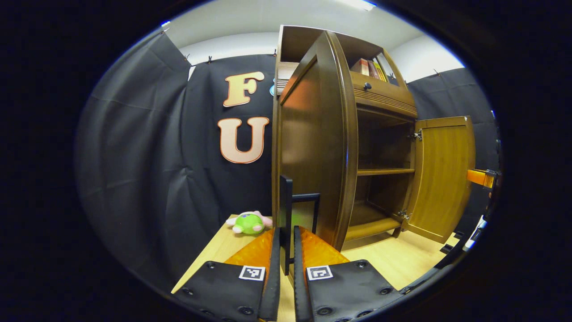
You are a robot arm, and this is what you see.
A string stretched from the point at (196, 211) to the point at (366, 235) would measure 38.1 inches.
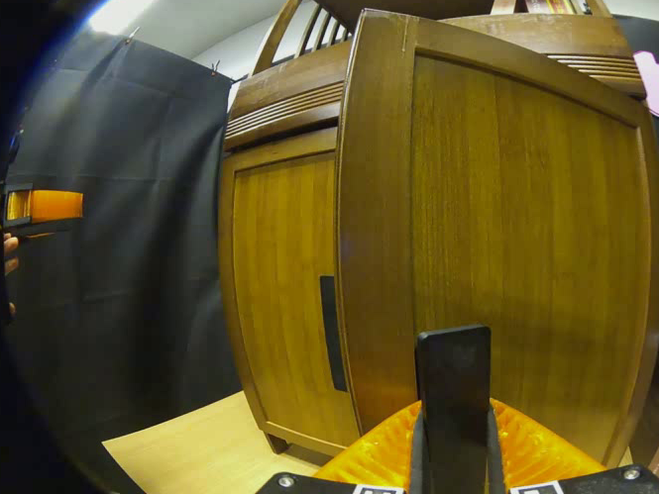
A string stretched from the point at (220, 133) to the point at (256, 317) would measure 39.3 inches.
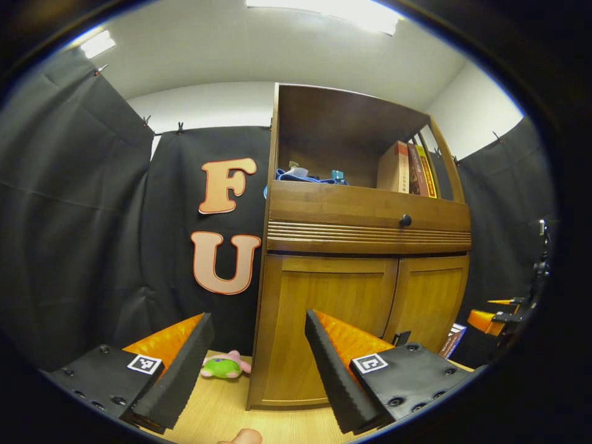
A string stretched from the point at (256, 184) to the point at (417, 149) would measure 28.8 inches.
